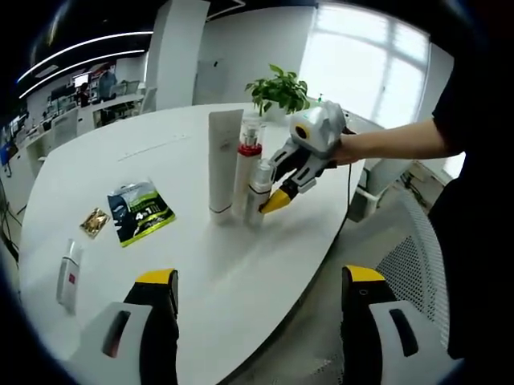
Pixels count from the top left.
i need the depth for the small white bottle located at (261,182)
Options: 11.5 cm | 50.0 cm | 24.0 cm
24.0 cm
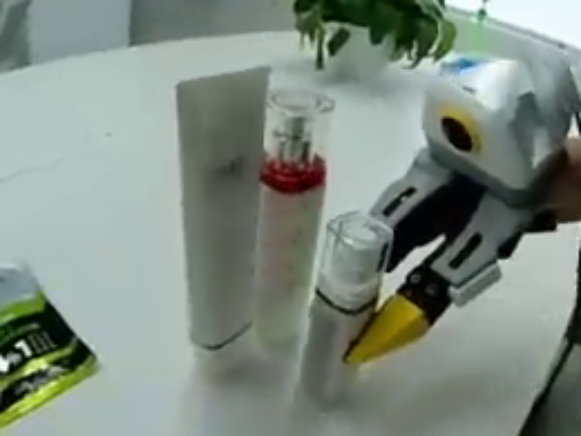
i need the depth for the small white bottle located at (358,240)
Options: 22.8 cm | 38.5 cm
22.8 cm
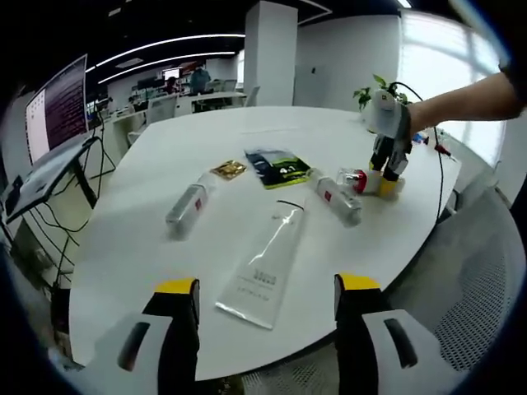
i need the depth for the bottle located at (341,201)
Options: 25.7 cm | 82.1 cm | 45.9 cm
25.7 cm
